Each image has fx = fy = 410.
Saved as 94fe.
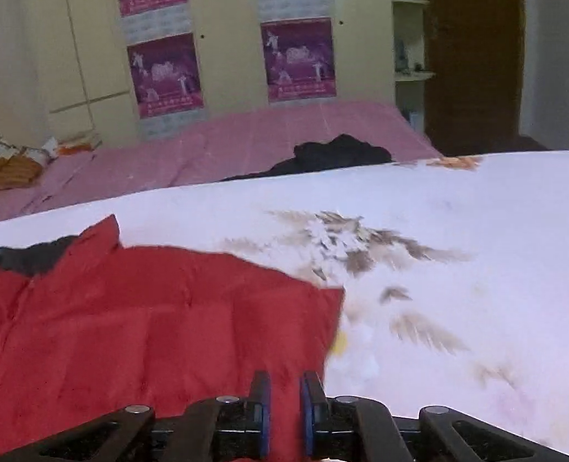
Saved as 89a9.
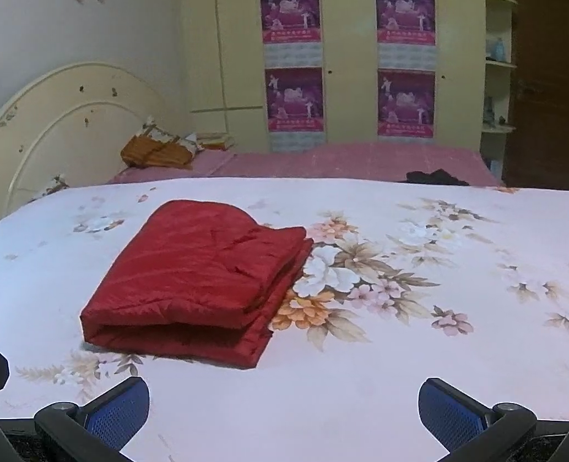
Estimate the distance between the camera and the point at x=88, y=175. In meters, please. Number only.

1.74

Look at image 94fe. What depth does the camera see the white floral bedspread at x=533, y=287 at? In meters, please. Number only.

0.28

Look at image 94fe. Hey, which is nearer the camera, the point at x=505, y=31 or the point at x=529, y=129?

point at x=505, y=31

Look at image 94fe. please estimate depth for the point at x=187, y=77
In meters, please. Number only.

2.15

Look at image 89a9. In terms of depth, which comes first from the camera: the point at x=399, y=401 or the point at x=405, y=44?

point at x=399, y=401

